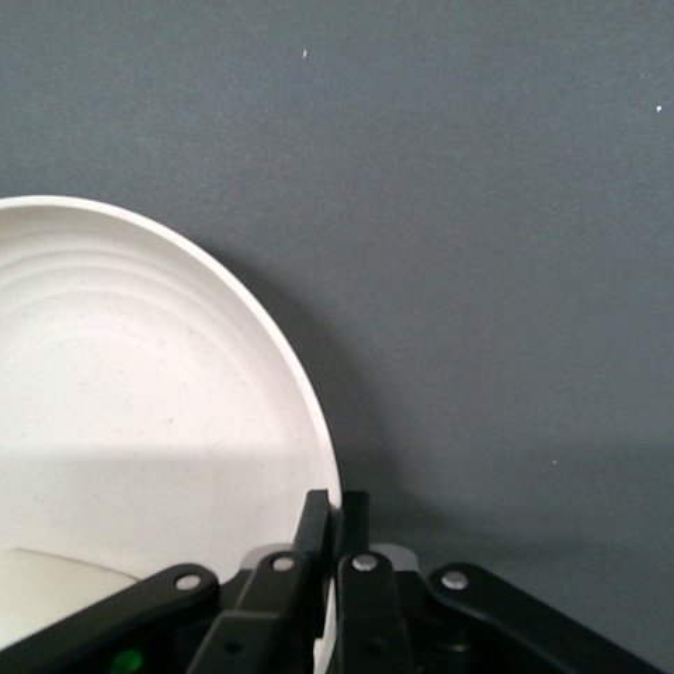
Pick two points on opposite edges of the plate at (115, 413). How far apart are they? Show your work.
Physical size ≈ 12.5 cm
Edge pixels: (14, 198), (125, 572)
Apparent size = √((125 - 14)² + (572 - 198)²) = 390 px
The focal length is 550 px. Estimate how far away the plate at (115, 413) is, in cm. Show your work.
Depth = focal length · physical size / apparent size = 550 · 12.5 / 390 = 17.6 cm
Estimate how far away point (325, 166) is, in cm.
17.4
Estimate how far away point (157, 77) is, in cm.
18.1
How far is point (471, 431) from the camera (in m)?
0.17
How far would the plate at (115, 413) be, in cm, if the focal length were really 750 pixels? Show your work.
Depth = focal length · physical size / apparent size = 750 · 12.5 / 390 = 24.0 cm
